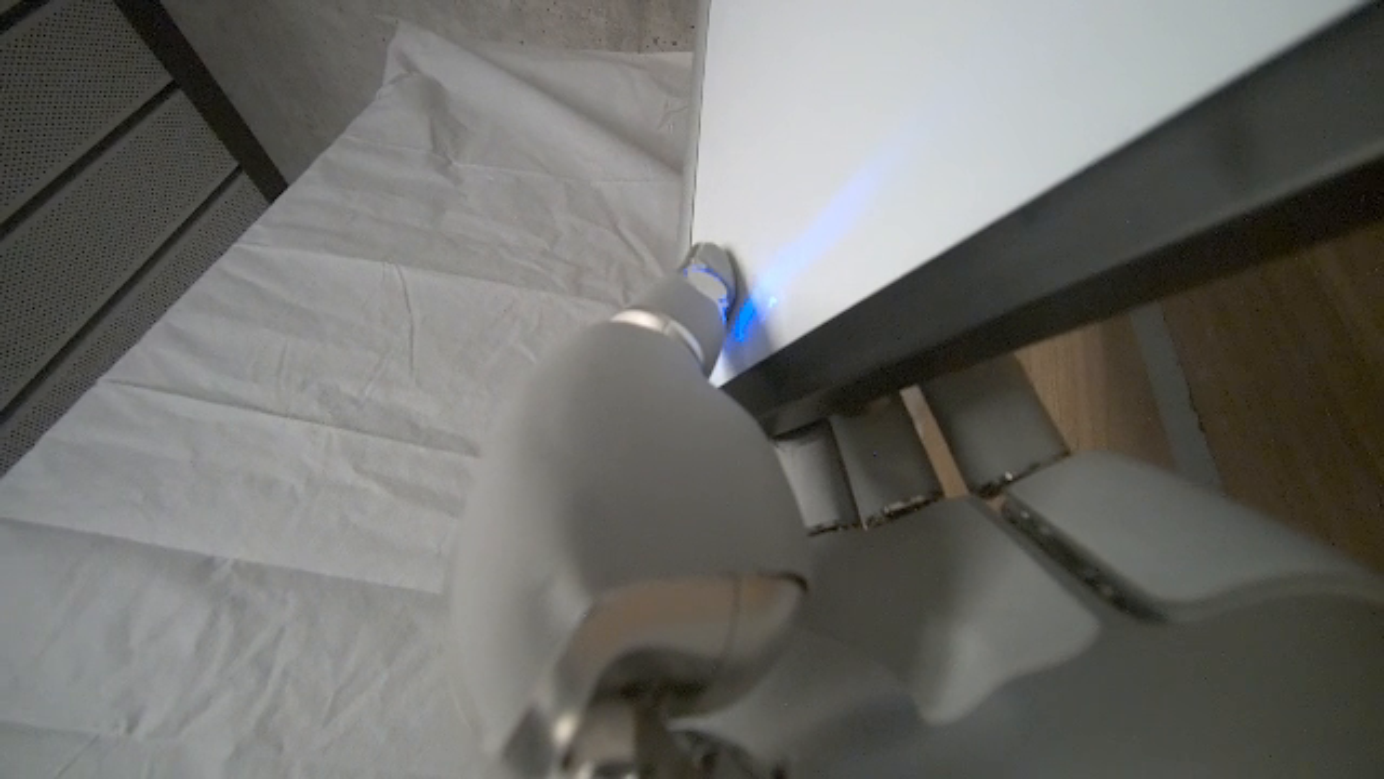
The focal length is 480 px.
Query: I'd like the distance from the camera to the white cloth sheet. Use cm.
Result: 39.9 cm
